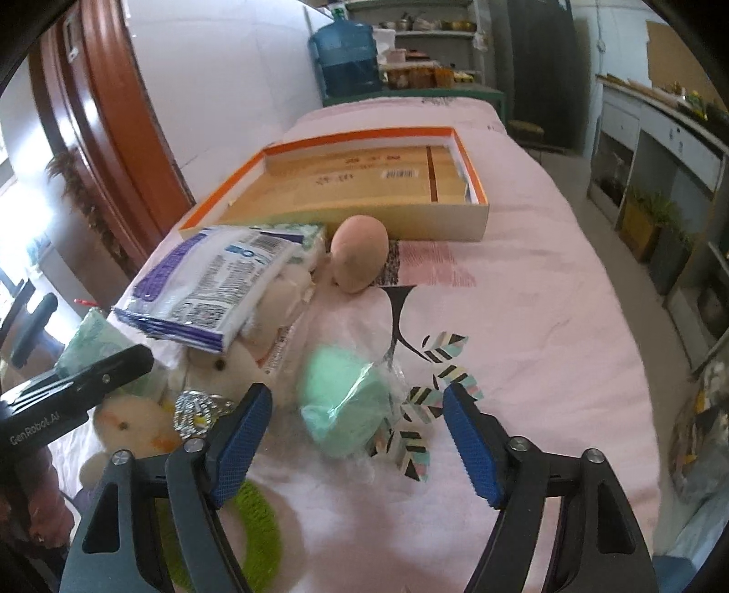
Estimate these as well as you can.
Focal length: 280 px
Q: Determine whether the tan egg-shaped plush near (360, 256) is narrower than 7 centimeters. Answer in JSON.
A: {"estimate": true}
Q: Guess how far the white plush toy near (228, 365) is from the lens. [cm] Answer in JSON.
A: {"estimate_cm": 12.0}
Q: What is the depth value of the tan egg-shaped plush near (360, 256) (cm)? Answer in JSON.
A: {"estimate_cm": 18.1}
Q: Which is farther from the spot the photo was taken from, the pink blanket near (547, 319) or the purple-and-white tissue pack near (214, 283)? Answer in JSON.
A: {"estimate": "pink blanket"}
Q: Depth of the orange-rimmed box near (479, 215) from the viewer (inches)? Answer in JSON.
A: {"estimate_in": 7.4}
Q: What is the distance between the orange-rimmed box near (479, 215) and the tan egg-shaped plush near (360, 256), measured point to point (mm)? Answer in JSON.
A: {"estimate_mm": 97}
